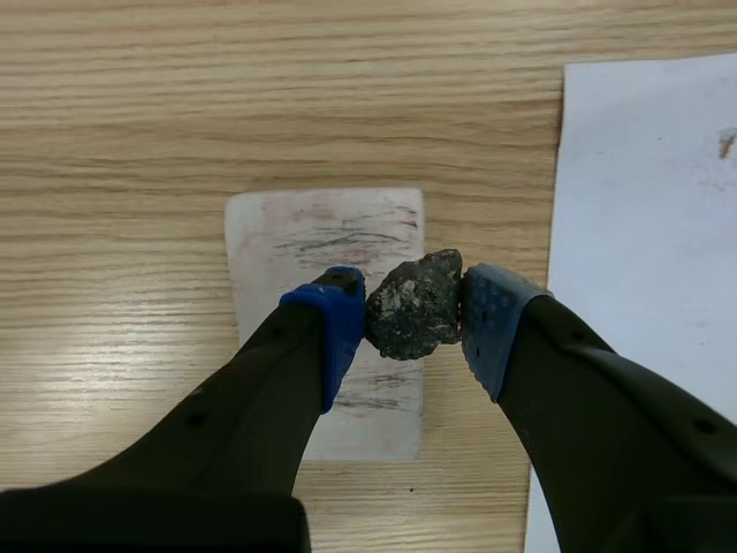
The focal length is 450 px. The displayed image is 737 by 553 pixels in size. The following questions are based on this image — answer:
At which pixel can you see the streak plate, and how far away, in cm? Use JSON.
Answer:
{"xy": [302, 236], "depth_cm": 14.4}

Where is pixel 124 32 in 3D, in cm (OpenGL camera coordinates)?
(-7.6, 7.7, -13.7)

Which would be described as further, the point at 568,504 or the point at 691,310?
the point at 691,310

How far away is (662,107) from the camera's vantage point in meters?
0.138

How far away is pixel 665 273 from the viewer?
0.510ft

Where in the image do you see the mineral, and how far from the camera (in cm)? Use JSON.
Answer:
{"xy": [416, 302], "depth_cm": 12.9}

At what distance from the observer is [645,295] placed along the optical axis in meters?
0.159

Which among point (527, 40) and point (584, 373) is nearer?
point (584, 373)

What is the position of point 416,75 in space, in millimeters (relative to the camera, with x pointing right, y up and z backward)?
(13, 64, -139)

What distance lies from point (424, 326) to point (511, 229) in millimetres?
50

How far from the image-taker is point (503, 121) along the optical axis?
142 mm

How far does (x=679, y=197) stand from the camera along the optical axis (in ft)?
0.482

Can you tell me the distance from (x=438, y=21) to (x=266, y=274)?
0.094 meters

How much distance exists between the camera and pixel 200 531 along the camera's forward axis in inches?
1.86

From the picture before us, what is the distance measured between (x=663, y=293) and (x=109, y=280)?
0.653ft

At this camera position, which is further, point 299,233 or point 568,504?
point 299,233

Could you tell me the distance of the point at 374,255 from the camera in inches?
5.73

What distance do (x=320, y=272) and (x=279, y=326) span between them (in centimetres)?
4.8

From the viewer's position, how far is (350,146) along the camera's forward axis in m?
0.146
